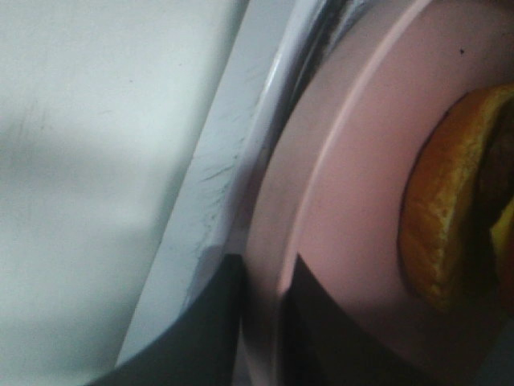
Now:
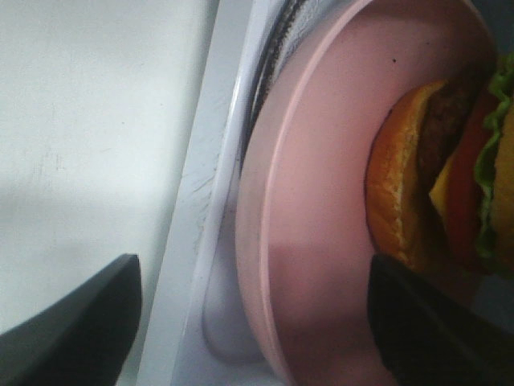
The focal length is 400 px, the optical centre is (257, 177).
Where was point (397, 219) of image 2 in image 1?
[440, 249]
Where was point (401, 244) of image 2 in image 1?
[437, 277]
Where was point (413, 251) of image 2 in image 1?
[447, 284]
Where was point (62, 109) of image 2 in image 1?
[57, 54]
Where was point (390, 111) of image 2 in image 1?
[448, 115]
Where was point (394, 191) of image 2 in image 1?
[442, 217]
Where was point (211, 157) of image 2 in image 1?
[233, 141]
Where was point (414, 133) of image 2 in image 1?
[478, 147]
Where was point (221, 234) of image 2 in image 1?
[230, 236]
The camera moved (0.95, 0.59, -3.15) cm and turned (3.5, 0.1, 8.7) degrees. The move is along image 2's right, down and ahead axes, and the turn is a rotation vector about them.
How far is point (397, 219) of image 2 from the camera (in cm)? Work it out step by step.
Same point in image 1: (440, 249)
Lens distortion: small
Corrected for the turn = (440, 249) rotated by (-3.5, -0.1, -8.7) degrees = (452, 245)
Parallax in x = 452 - 397 = 55 px
Pixels from centre = 452 - 257 = 195 px
Depth = (focal length * move right - pixels from centre * move ahead) / parallax = (400 * 0.95 - 195 * (-3.15)) / 55 = (380 - (-614.25)) / 55 = 994.25 / 55 = 18.1 cm
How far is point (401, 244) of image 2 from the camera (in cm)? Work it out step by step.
Same point in image 1: (437, 277)
Lens distortion: small
Corrected for the turn = (437, 277) rotated by (-3.5, -0.1, -8.7) degrees = (454, 274)
Parallax in x = 454 - 401 = 53 px
Pixels from centre = 454 - 257 = 197 px
Depth = (focal length * move right - pixels from centre * move ahead) / parallax = (400 * 0.95 - 197 * (-3.15)) / 53 = (380 - (-620.55)) / 53 = 1000.55 / 53 = 18.9 cm
